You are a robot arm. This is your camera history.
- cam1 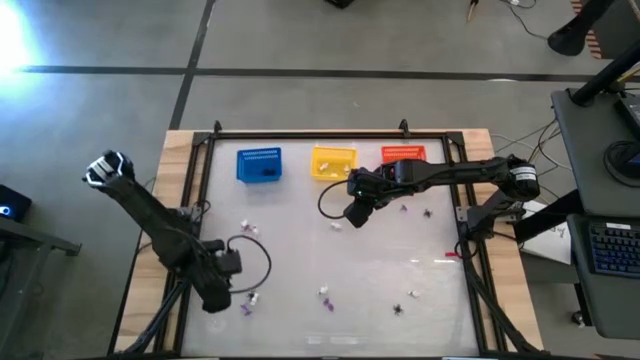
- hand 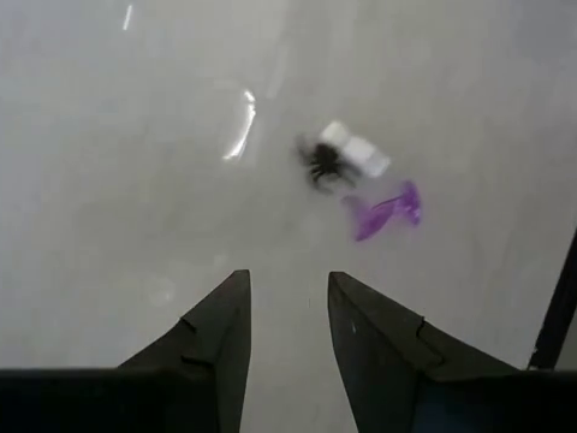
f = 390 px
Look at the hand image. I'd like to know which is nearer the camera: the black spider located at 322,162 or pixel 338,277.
Pixel 338,277.
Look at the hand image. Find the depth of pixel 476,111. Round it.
9 inches.
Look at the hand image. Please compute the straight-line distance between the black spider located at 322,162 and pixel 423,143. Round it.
2 inches.
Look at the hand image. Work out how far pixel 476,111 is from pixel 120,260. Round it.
8 inches.
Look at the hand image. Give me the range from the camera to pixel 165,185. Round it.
7 inches.
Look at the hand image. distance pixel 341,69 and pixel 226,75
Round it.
2 inches.
